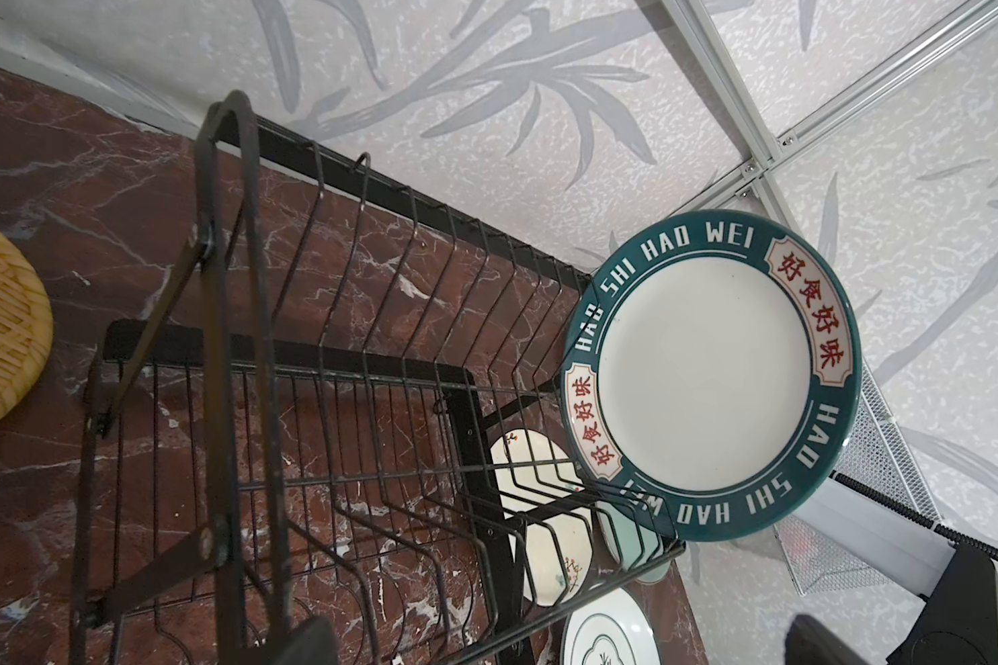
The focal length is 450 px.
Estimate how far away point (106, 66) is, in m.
0.380
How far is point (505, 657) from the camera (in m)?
0.417
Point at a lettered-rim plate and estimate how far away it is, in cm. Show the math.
Position in the image: (730, 512)
Opposite edges: (566, 351), (857, 400)
Apparent size = sqrt((857 - 566)^2 + (400 - 351)^2) = 295 px
Actual size ≈ 19.4 cm
Distance = focal length * actual size / apparent size = 450 * 19.4 / 295 = 29.6 cm
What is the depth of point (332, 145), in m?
0.509
